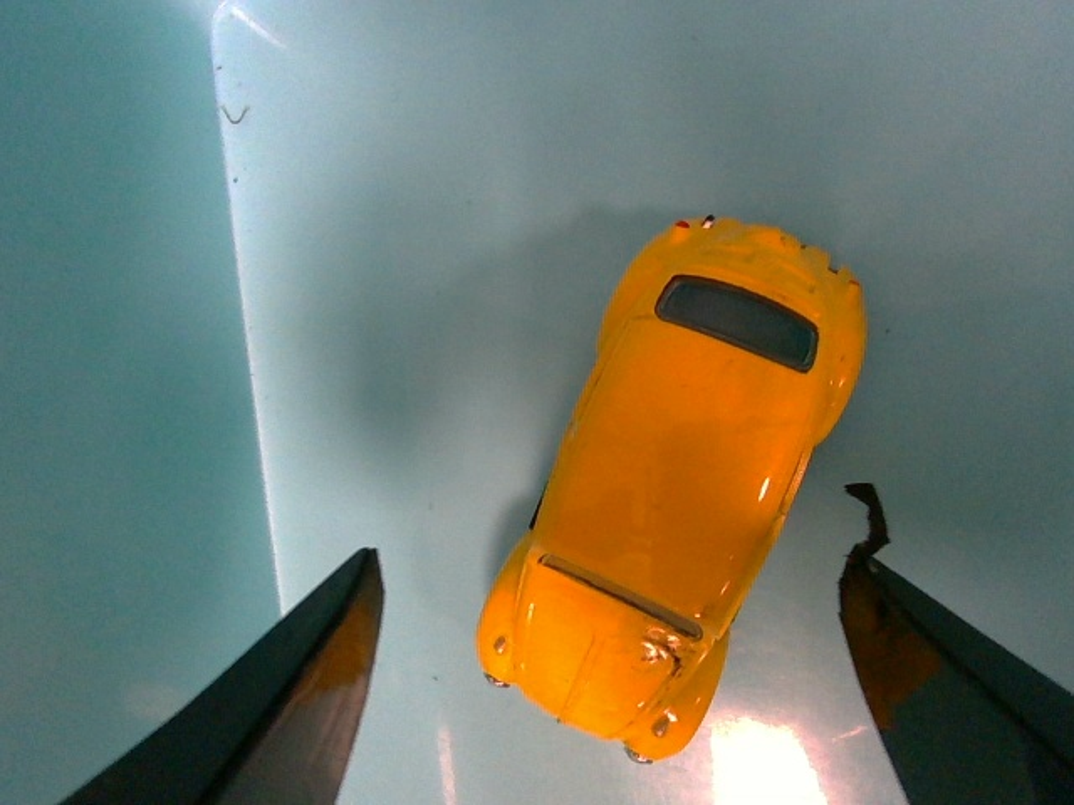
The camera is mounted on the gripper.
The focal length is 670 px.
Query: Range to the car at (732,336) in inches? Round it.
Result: 4 inches
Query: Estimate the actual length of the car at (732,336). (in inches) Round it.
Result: 3 inches
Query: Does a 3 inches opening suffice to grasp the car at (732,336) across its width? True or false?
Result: True
